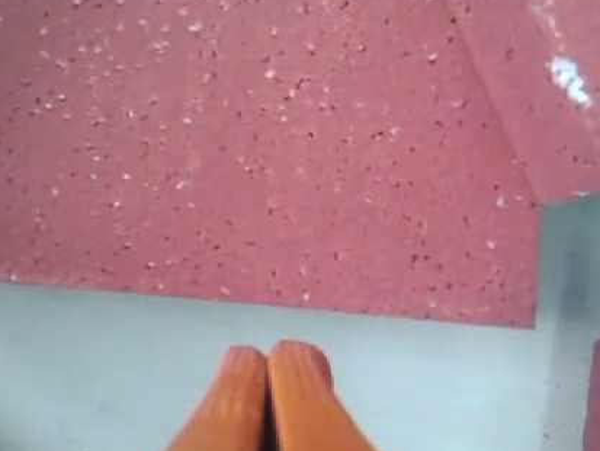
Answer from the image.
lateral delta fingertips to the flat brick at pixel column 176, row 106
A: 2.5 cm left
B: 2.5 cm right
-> A
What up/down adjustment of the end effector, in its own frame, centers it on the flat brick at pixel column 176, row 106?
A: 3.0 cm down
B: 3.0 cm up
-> B
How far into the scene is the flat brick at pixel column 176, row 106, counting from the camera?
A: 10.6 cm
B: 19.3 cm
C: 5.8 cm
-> B
